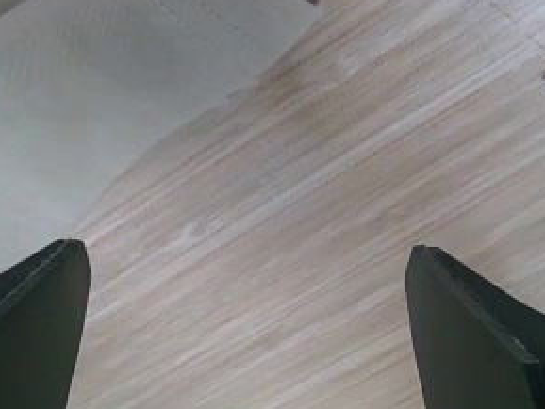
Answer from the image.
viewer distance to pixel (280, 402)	24.8 centimetres
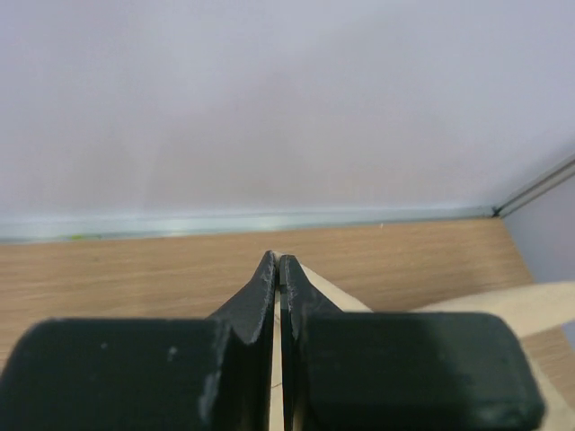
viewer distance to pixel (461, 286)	65.6 centimetres
